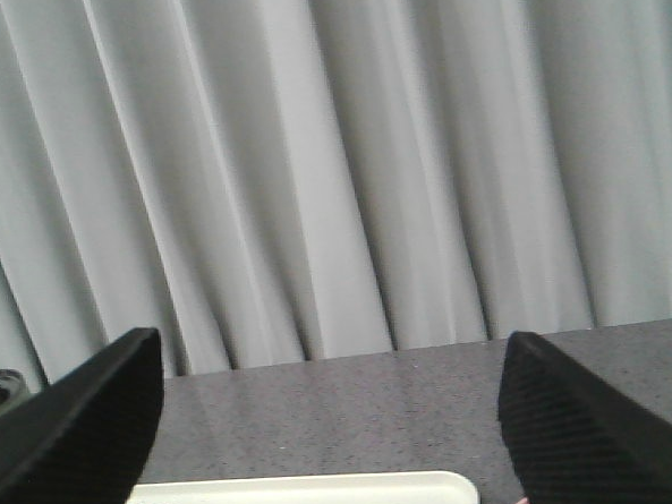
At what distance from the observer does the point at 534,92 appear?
631 millimetres

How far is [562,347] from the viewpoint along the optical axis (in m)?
0.684

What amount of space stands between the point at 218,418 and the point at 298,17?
0.505 meters

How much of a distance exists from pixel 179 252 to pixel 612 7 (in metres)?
0.625

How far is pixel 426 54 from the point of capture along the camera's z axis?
25.93 inches

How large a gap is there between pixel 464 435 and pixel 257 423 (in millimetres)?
252

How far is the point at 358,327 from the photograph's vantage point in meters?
0.781

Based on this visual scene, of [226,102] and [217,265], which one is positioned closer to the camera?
[226,102]

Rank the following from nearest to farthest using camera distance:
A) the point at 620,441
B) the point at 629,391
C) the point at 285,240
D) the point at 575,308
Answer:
the point at 620,441 → the point at 629,391 → the point at 575,308 → the point at 285,240

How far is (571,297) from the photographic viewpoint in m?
0.704

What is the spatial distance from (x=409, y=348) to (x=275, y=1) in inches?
18.95

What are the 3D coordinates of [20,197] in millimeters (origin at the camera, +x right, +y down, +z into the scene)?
(-482, -84, 863)

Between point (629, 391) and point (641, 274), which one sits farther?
point (641, 274)

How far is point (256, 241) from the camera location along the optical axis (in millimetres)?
770

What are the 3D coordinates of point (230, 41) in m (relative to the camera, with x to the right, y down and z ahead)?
(-0.136, -0.271, 0.715)

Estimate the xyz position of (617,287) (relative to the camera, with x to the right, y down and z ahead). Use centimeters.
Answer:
(34.7, 4.3, 70.2)

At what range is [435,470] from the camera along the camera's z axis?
521 millimetres

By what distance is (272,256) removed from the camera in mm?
786

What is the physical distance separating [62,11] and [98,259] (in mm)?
347

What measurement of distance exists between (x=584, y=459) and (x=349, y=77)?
65.7 centimetres

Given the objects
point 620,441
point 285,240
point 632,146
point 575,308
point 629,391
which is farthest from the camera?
point 285,240

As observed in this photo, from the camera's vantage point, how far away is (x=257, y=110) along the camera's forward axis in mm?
737

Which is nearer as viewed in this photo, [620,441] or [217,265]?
[620,441]
